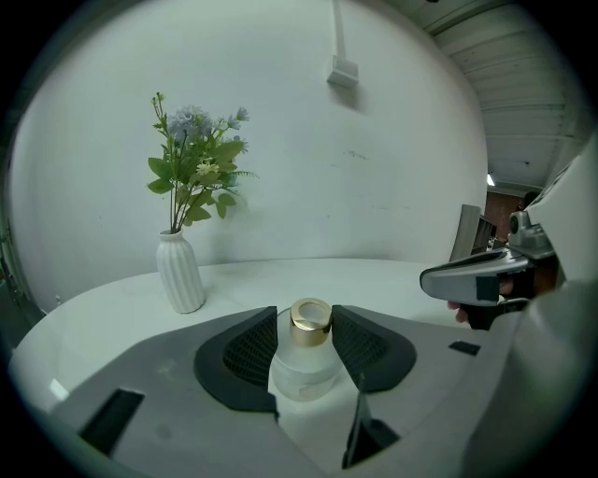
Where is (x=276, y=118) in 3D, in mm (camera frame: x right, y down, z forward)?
(-60, -291, 277)

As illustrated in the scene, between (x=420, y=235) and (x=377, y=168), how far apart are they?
0.388 meters

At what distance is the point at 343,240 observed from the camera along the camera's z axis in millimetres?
412

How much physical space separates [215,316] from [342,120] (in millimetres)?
524

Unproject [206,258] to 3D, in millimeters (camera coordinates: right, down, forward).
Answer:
(-246, 51, 324)

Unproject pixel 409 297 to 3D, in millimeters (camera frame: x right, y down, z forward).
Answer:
(224, 122, 236)

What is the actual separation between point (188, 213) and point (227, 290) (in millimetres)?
150

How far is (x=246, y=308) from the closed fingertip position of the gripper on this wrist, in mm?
143

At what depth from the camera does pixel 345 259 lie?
407 mm

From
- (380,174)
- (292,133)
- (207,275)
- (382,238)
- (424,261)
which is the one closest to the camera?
(207,275)

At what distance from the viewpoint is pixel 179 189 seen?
0.156m

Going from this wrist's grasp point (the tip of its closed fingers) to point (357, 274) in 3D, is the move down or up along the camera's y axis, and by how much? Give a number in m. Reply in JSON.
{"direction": "down", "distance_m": 0.036}

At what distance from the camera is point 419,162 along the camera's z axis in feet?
1.375

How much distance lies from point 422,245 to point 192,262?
811 mm

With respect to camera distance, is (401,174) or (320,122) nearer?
(320,122)

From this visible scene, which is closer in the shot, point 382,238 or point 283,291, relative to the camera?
point 283,291

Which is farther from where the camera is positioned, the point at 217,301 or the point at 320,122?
the point at 320,122

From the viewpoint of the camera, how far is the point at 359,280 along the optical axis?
0.300 meters

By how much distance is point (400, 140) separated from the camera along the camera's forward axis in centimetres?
37.4

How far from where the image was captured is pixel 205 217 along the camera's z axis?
0.216 m

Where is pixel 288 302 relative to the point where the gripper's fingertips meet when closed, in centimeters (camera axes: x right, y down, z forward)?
(-2.9, 5.6, 11.6)

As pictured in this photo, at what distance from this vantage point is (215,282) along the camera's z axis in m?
0.252

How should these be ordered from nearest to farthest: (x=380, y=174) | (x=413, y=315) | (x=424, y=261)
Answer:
(x=413, y=315)
(x=380, y=174)
(x=424, y=261)

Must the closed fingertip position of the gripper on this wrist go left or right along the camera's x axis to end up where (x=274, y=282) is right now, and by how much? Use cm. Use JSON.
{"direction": "left", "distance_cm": 6.2}

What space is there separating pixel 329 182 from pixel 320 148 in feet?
0.298

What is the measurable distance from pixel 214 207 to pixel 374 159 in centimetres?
46.6

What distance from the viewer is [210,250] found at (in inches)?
12.73
